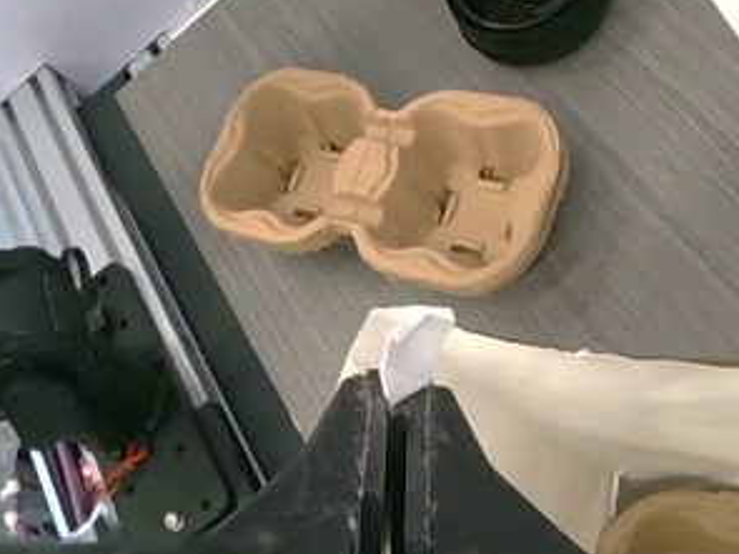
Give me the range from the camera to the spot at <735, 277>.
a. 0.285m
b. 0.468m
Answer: b
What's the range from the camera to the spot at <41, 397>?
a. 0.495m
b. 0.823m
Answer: a
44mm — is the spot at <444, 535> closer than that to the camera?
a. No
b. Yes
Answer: a
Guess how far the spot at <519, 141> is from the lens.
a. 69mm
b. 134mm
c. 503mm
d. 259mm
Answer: c
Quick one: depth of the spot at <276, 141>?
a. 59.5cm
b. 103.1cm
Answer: a
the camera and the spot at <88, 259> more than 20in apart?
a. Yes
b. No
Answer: a
